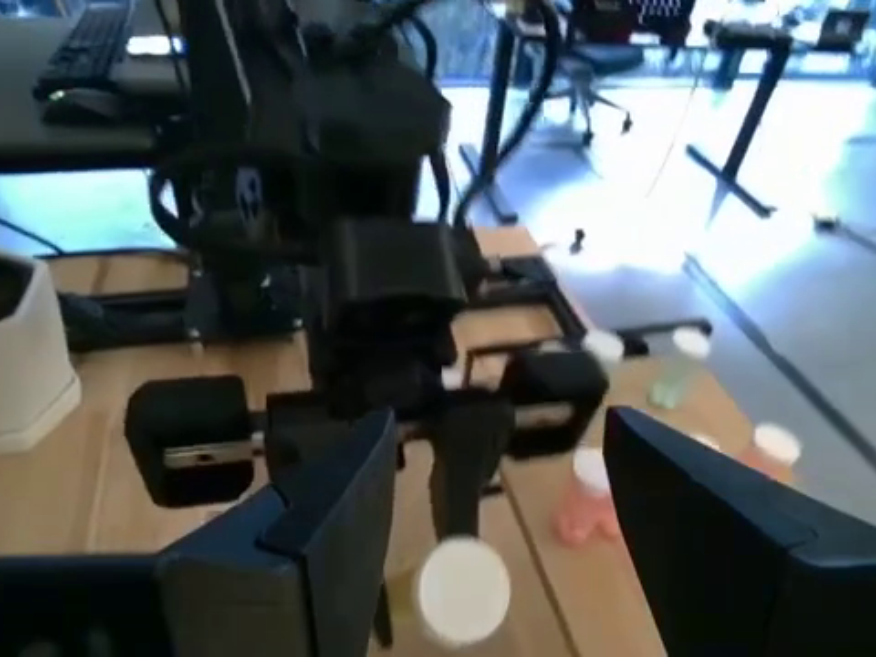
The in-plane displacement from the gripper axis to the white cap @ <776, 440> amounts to 17.5 centimeters right and 12.3 centimeters down.
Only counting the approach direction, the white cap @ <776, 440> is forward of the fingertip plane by 19.8 centimeters.
